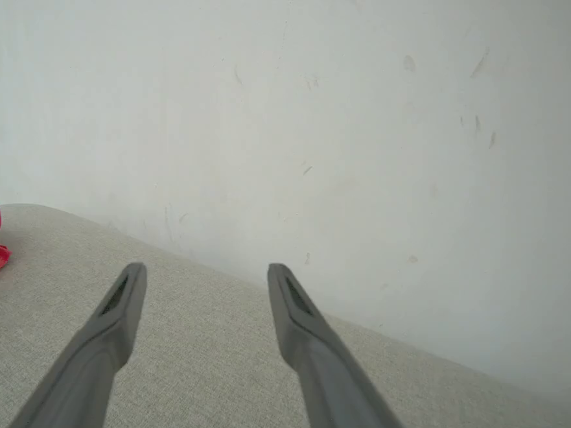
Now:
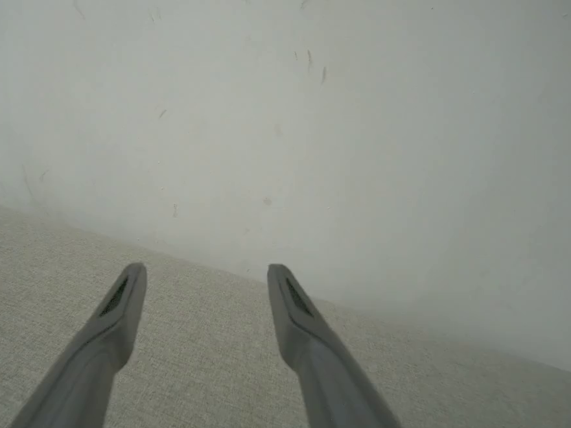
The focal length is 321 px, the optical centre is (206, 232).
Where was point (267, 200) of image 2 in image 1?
[412, 258]
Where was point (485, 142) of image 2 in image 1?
out of view
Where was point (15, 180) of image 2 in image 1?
[156, 219]
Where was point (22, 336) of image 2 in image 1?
[216, 380]
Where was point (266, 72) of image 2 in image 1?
[424, 137]
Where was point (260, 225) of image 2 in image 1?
[402, 283]
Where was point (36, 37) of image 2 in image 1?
[195, 101]
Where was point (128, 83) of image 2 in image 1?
[276, 142]
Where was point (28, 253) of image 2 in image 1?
[195, 295]
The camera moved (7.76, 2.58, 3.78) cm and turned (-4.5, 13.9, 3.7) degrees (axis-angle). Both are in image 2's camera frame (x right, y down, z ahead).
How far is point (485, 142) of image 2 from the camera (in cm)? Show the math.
Same point in image 1: out of view, so can't triangulate
Depth ≈ 29.8 cm
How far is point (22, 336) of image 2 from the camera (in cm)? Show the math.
Same point in image 1: (216, 380)
Lens distortion: small
Without the rotation = (216, 380) rotated by (4.5, -13.9, -3.7) degrees = (147, 354)
Parallax in x = 147 - 22 = 125 px
Pixels from centre = 147 - 206 = -59 px
Depth = (focal length * move right - pixels from centre * move ahead) / parallax = (321 * 7.76 - (-59) * 3.78) / 125 = (2490.96 - (-223.02)) / 125 = 2713.98 / 125 = 21.7 cm
